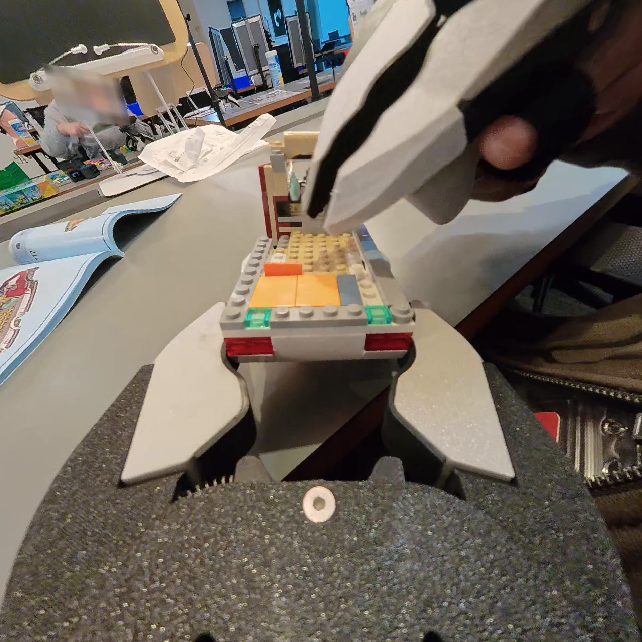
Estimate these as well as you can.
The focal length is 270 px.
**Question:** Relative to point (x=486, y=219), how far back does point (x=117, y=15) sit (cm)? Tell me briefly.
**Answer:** Subtracting the depth of point (x=486, y=219) from that of point (x=117, y=15) gives 23.9 cm.

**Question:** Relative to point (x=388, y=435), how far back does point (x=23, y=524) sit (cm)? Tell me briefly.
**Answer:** Subtracting the depth of point (x=388, y=435) from that of point (x=23, y=524) gives 4.5 cm.

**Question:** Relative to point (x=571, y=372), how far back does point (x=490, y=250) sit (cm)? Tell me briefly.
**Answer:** Subtracting the depth of point (x=571, y=372) from that of point (x=490, y=250) gives 5.7 cm.

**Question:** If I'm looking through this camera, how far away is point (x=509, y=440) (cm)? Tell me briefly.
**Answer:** Point (x=509, y=440) has a depth from the camera of 6.5 cm.

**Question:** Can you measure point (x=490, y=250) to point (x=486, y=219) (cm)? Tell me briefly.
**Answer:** The Euclidean distance from point (x=490, y=250) to point (x=486, y=219) measures 4.3 cm.

